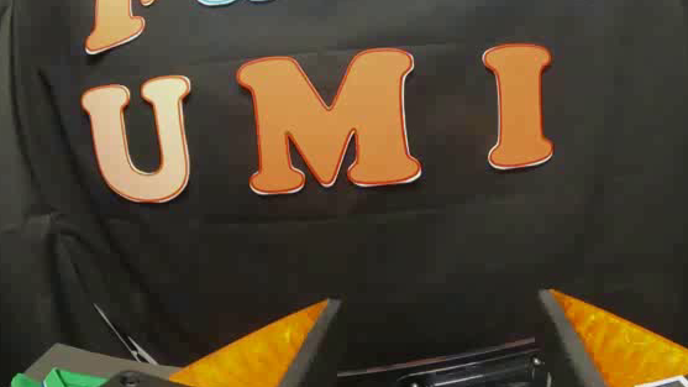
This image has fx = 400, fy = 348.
Operator: The point at 193,106 — depth, in millimeters? Format: JSON
Robot: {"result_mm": 884}
Operator: Please tell me the depth of the point at 293,219 as seen from the camera. I need it in millimeters. Format: JSON
Robot: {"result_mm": 930}
Operator: Check whether the distance from the camera to the point at 419,30 is below 500 mm. Format: JSON
Robot: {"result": false}
Operator: What is the depth value of the point at 342,153, in millimeters? Format: JSON
Robot: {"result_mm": 883}
Operator: What's the camera's distance to the point at 547,189, in millimeters? Format: JSON
Robot: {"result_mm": 872}
